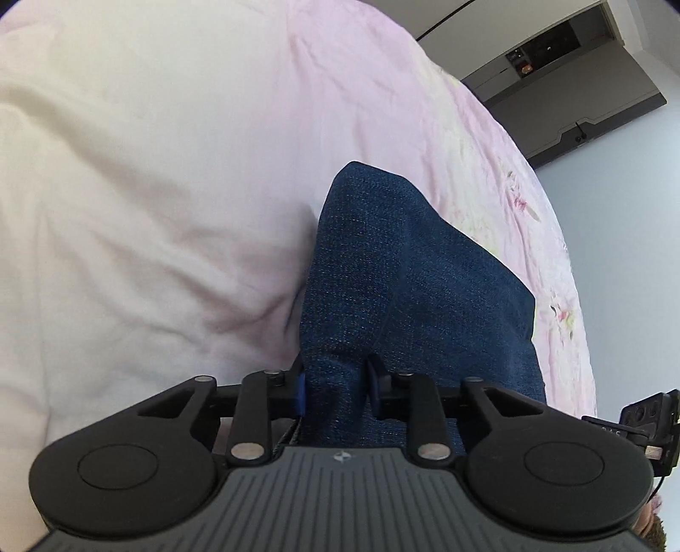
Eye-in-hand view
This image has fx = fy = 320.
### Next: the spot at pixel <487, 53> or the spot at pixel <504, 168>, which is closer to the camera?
the spot at pixel <504, 168>

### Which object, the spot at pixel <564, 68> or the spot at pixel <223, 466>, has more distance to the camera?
the spot at pixel <564, 68>

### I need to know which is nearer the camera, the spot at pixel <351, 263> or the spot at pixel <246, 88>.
the spot at pixel <351, 263>

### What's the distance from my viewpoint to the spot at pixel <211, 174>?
159 mm

